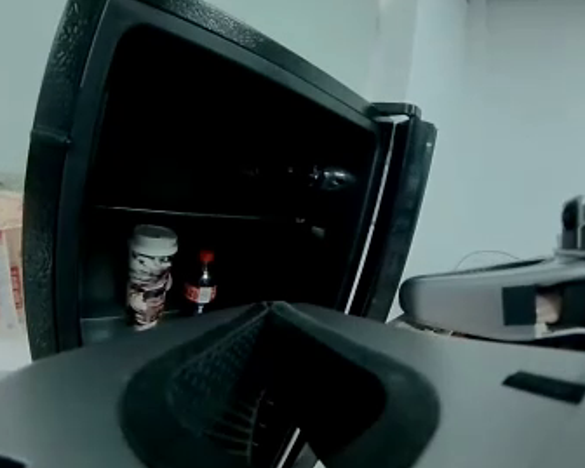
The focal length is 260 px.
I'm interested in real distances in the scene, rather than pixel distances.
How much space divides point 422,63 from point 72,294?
4.895ft

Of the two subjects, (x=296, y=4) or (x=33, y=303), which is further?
(x=296, y=4)

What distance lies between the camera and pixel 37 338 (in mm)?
127

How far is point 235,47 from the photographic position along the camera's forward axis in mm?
154

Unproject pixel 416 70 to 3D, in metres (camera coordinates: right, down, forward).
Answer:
(0.617, -0.743, 1.045)

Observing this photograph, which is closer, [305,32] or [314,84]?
[314,84]

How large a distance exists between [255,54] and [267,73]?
0.019 m

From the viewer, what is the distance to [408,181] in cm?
32.6

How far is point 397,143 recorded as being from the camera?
322 millimetres

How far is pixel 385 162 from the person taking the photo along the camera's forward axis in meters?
0.335

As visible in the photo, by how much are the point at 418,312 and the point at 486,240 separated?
5.955 ft

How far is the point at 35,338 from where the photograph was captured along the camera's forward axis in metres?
0.127

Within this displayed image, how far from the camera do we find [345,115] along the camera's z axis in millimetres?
265

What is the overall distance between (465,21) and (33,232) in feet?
8.051

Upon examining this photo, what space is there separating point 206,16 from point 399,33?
4.352 feet

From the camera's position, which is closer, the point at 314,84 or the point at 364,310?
the point at 314,84

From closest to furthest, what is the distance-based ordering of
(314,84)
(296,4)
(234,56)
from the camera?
1. (234,56)
2. (314,84)
3. (296,4)

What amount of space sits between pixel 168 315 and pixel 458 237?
1.710m

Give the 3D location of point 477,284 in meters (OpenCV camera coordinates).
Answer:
(0.099, 0.030, 0.131)

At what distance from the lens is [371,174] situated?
1.120 feet

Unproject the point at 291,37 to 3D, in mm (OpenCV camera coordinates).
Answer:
(13, -680, 755)

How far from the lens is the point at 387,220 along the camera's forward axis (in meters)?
0.341

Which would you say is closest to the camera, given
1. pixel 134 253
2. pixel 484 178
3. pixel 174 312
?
pixel 134 253
